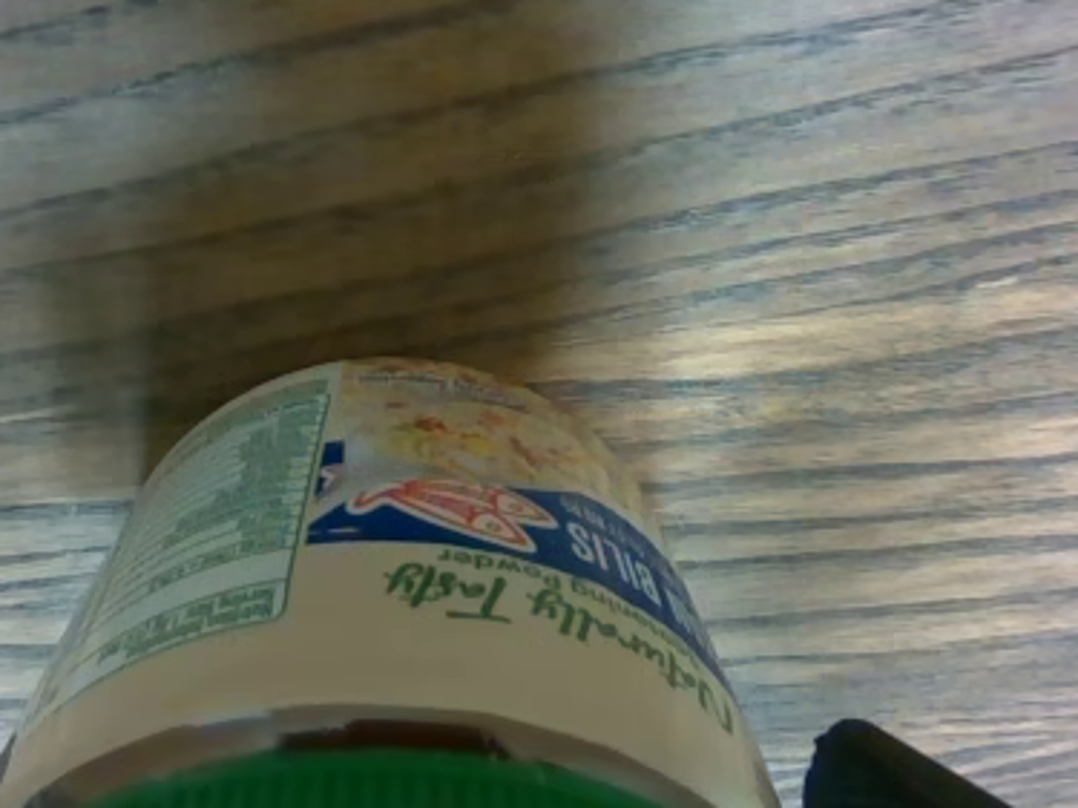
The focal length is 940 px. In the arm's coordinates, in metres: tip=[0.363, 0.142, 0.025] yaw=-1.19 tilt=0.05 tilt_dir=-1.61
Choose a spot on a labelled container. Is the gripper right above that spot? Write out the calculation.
Labelled container: pixel (386, 734)
Going straight down, the gripper lands at: (415, 587)
Error right in the image ~ -0.004 m
Error up in the image ~ 0.028 m (measured parallel to the ground, though from here the point appears below the landing spot)
Image right, in the arm's axes = (cos(yaw), sin(yaw)) = (cos(-1.19), sin(-1.19)) = (0.372, -0.928)
Image up, in the arm's axes = (-sin(yaw), cos(yaw)) = (0.928, 0.372)
Move = error right * image right + error up * image up = -0.004 * (0.372, -0.928) + 0.028 * (0.928, 0.372) = (0.024, 0.014) m
New position = tip + move = (0.363, 0.142) + (0.024, 0.014) = (0.387, 0.156) m
Distance to move = sqrt(0.024**2 + 0.014**2) = 0.028 m
Lined up (within 0.02 m)? 0.028 >= 0.02, so no
